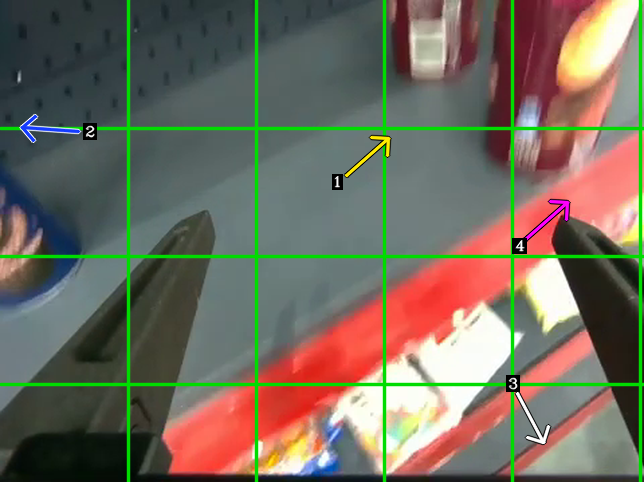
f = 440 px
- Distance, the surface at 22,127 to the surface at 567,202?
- 42.5 centimetres
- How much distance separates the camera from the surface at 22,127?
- 38.7 centimetres
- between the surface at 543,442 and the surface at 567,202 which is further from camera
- the surface at 543,442
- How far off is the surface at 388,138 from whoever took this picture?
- 30.4 centimetres
